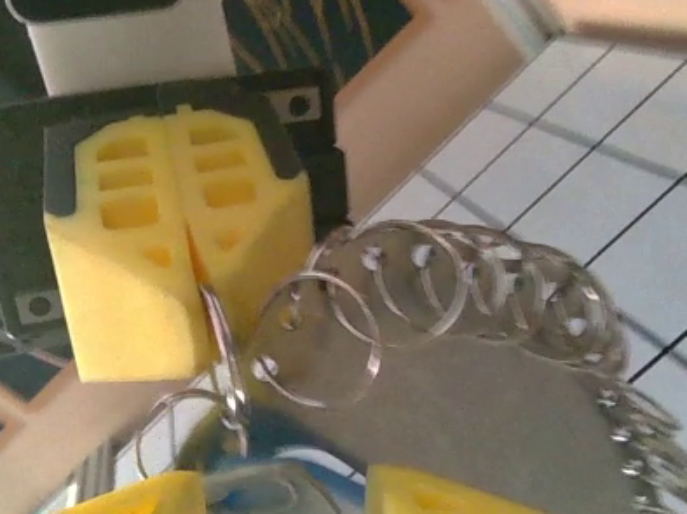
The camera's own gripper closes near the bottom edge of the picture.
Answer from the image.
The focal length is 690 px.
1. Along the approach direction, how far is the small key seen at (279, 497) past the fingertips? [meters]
0.014 m
